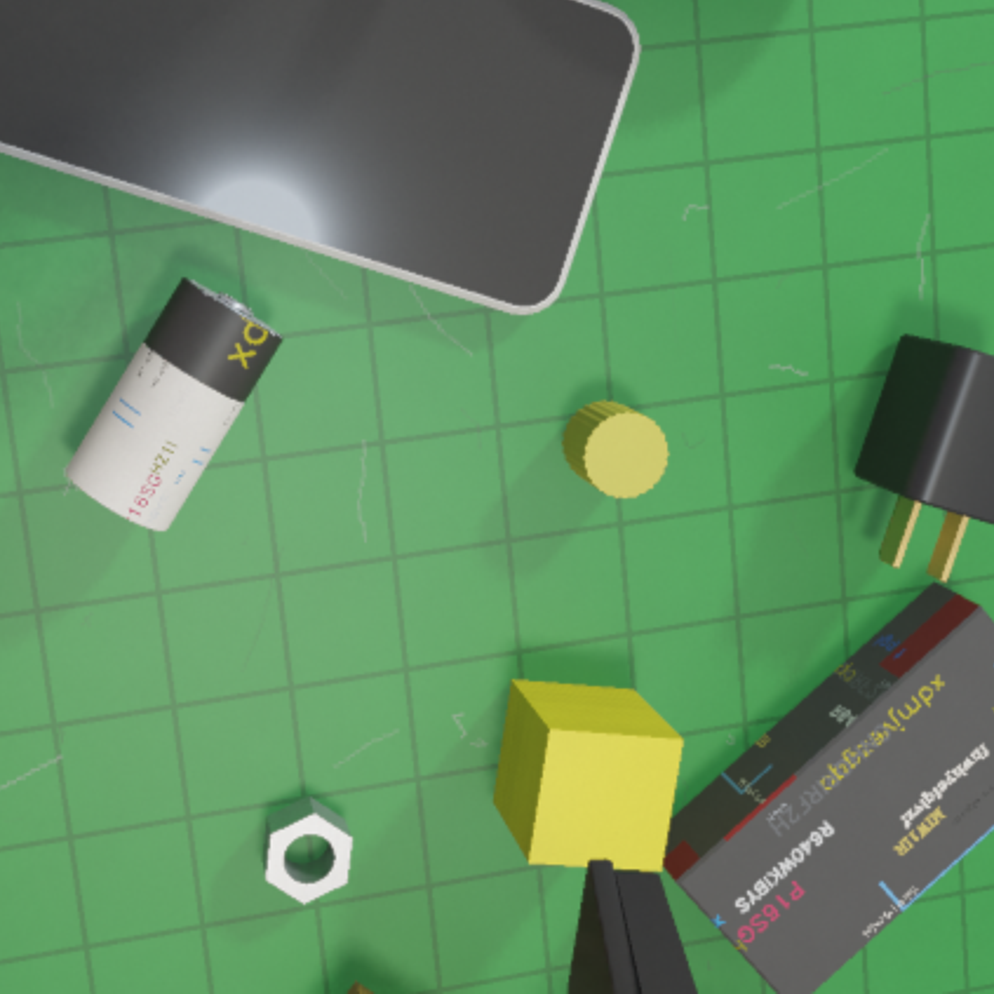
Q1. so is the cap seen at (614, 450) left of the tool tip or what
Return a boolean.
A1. False

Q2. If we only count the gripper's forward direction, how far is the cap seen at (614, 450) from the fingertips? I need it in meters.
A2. That'd be 0.193 meters.

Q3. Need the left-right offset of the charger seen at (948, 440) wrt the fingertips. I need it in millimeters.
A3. Looks like 151 millimeters right.

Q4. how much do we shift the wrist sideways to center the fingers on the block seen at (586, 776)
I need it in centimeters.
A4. 6.9 centimeters right.

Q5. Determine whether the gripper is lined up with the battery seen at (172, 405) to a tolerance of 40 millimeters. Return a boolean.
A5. False

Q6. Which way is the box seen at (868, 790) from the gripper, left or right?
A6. right

